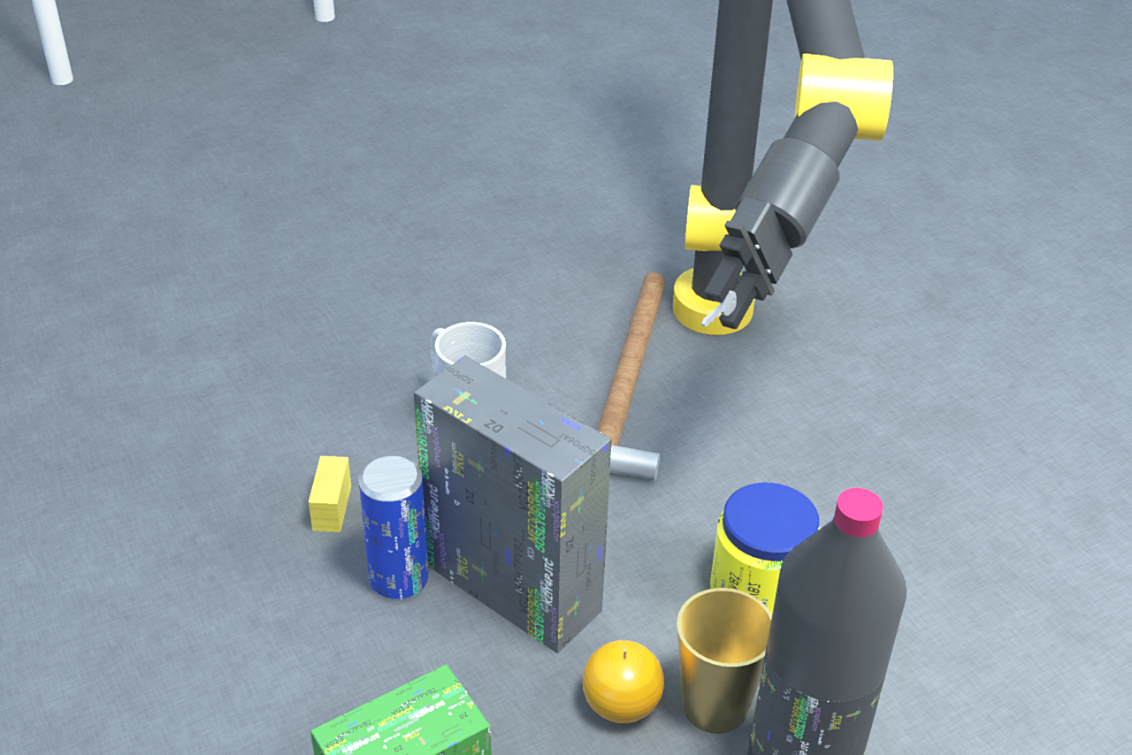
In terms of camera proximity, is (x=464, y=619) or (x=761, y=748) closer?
(x=761, y=748)

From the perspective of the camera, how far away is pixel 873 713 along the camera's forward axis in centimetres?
106.2

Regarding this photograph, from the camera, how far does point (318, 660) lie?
1230 mm

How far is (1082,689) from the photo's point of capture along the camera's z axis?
4.013 feet

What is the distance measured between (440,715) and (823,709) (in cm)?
28.8

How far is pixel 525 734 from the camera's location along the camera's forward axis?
117.9cm

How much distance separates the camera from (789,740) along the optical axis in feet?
3.495

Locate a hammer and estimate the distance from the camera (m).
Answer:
(628, 382), 1.469 m

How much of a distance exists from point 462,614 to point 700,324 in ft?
1.495

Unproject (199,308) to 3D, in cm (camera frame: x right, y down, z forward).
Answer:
(-40.2, -7.5, 158.3)

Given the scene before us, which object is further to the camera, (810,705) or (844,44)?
(844,44)

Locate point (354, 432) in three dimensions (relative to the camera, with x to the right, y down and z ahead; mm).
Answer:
(-211, 55, 1441)

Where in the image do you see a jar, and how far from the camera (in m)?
[760, 537], 1.210 m

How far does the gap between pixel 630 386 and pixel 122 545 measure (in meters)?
0.514

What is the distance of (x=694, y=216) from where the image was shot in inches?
58.42

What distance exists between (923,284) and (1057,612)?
0.476 metres

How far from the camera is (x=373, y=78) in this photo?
6.439ft

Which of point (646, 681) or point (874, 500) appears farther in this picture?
point (646, 681)

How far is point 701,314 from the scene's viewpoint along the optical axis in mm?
1546
